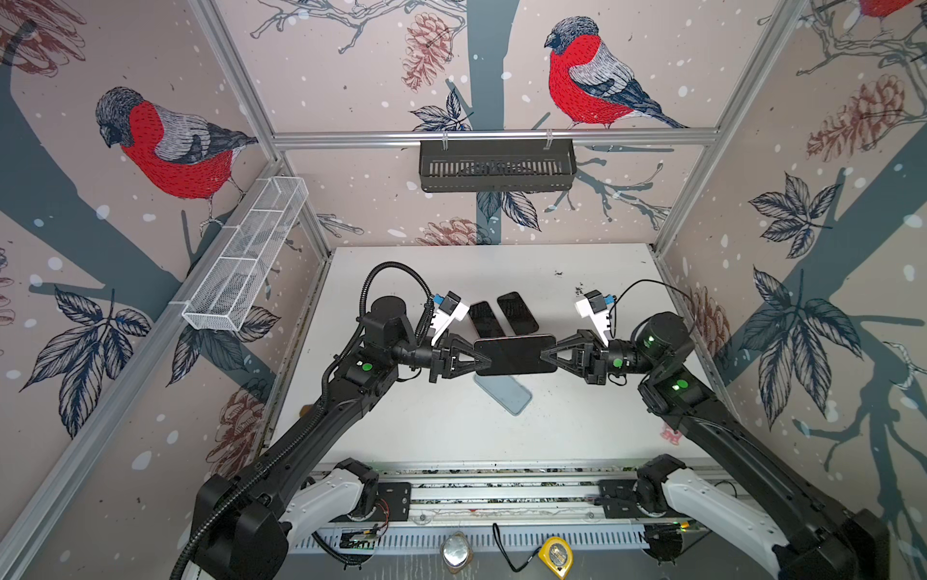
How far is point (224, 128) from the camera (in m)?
0.800
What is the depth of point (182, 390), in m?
0.683
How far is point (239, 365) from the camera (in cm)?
85.0
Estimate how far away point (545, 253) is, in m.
1.229
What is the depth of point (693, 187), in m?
1.050
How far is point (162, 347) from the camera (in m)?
0.593
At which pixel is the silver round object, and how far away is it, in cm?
(456, 550), 60.3 cm
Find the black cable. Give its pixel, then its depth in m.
(497, 536), 0.707 m
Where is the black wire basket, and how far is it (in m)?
(502, 166), 1.079 m
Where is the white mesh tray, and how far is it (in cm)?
(227, 293), 72.6 cm
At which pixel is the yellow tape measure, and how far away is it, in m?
(555, 553), 0.671 m
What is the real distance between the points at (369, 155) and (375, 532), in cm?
92.9
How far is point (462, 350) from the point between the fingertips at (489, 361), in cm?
5.8
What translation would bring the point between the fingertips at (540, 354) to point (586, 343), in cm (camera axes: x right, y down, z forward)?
7.1, -2.4, -2.9
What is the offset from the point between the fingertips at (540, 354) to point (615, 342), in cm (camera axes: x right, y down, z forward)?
12.6, -2.2, -1.5
